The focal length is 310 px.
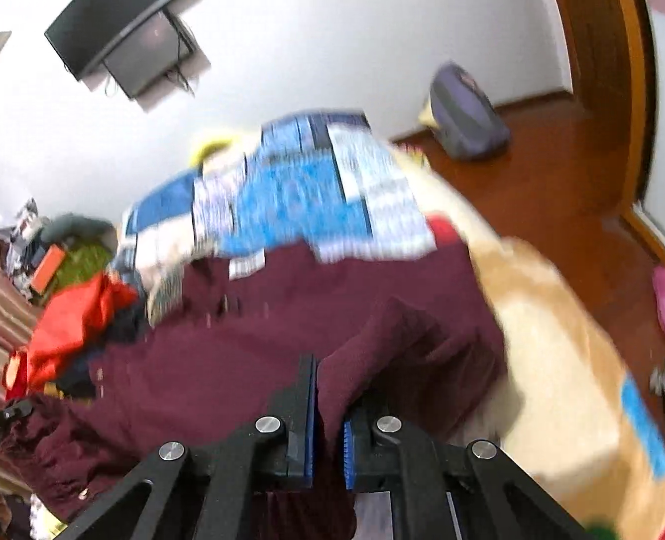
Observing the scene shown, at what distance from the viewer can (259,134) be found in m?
0.769

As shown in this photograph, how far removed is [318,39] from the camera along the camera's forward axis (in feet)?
3.591

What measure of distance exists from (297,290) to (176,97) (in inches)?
53.51

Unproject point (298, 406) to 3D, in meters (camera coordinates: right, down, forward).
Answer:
(-0.010, 0.043, 0.089)

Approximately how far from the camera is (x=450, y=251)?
0.301 m

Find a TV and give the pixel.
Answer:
(127, 30)

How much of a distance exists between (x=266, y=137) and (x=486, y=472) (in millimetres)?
808

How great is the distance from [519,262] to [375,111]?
51.76 inches

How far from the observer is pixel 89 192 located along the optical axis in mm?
1364

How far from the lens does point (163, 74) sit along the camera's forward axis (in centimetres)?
104.0

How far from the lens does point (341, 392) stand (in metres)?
0.089

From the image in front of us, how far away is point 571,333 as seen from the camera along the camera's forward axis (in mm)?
221

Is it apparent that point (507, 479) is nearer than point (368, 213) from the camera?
Yes

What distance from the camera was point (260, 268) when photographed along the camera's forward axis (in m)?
0.410

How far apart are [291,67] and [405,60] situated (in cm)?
53.9

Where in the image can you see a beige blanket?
[555, 338]

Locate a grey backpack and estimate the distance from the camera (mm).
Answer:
(468, 109), 1136 mm

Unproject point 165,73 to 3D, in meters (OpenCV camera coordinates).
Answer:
(-0.743, -0.912, 1.035)

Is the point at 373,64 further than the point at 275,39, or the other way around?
the point at 373,64
